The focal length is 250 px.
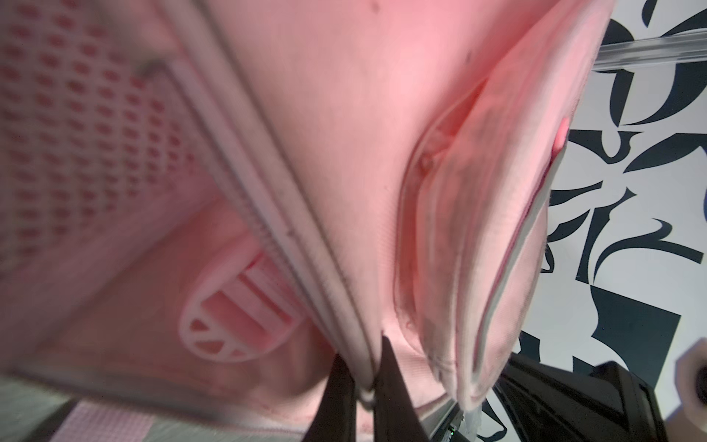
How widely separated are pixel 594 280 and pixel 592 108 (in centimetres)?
37.2

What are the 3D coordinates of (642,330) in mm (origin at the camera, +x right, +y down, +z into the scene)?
(582, 229, 509)

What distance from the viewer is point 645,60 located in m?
0.515

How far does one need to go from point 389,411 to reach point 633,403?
196 millimetres

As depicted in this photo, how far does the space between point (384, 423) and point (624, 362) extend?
0.768 meters

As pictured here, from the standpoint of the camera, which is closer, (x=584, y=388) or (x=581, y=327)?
(x=584, y=388)

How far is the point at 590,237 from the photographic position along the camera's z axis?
57.0 cm

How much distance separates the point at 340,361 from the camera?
0.075 meters

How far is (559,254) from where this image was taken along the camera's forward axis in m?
0.605

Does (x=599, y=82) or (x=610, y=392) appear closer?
(x=610, y=392)

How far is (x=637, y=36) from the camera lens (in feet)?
1.626

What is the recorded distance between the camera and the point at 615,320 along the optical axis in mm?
537

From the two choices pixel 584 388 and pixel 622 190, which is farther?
pixel 622 190

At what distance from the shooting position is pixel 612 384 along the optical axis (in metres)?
0.163

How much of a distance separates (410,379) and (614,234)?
0.663m

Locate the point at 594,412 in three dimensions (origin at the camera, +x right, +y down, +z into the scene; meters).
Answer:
(0.142, 0.114, 0.150)

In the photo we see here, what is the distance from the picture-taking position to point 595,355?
555mm

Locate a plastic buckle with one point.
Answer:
[229, 325]
